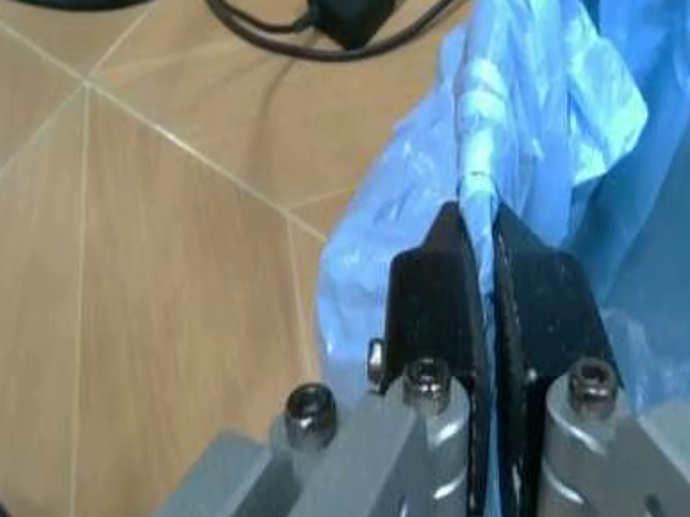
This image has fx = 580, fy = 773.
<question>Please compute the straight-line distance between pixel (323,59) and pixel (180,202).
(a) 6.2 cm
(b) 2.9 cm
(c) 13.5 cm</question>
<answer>c</answer>
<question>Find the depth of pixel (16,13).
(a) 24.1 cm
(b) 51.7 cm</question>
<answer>b</answer>
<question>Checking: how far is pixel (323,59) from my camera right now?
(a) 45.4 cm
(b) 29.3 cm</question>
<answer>a</answer>
